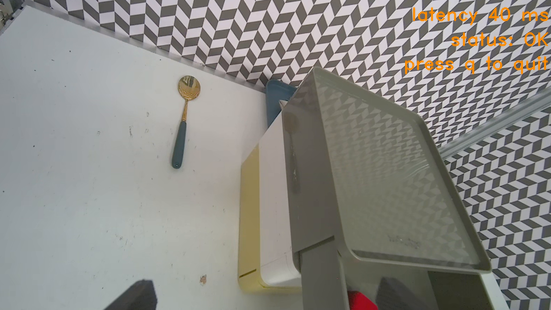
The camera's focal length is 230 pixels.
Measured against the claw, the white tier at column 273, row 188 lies right.
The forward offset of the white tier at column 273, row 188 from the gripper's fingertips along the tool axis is 19.0 centimeters.
